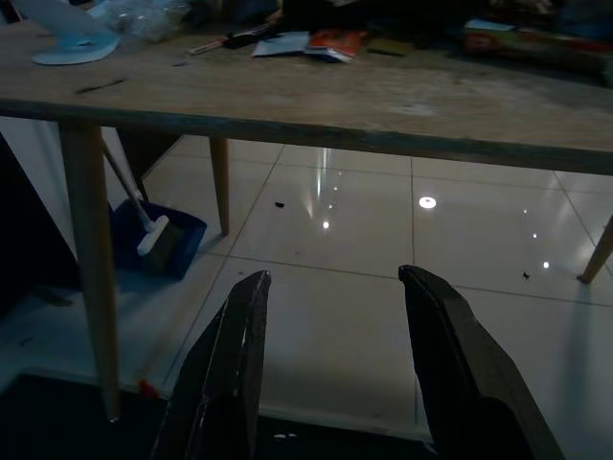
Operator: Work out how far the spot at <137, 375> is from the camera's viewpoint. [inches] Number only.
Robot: 35.6
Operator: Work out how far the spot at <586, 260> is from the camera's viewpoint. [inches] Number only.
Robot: 45.9
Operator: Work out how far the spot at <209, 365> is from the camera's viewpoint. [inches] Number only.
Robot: 2.8
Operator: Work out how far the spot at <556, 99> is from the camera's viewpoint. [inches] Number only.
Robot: 11.6
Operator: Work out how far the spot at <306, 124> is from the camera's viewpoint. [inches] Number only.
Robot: 10.5
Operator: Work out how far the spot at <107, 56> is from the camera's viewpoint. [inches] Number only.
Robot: 16.0
